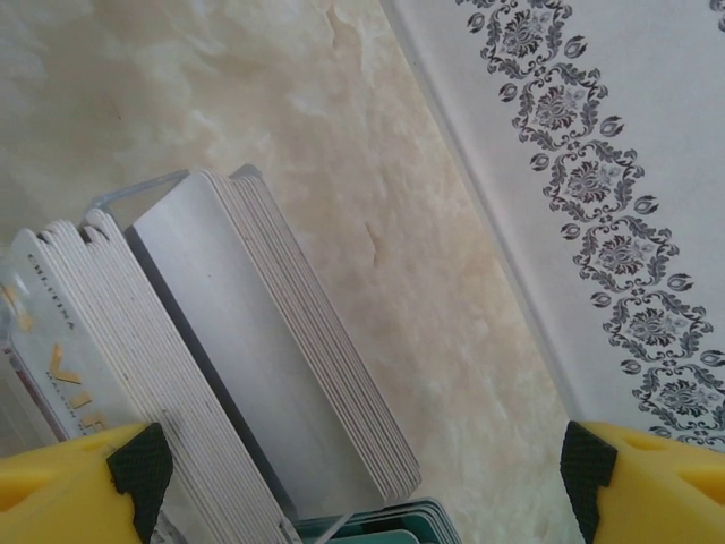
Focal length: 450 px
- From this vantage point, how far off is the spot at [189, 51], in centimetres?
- 23.5 centimetres.
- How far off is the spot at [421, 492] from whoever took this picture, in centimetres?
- 25.2 centimetres.
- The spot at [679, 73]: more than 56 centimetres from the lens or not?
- No.
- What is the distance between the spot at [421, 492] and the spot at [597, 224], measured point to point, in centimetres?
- 23.1 centimetres.
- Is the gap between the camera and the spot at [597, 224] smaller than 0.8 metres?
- Yes.
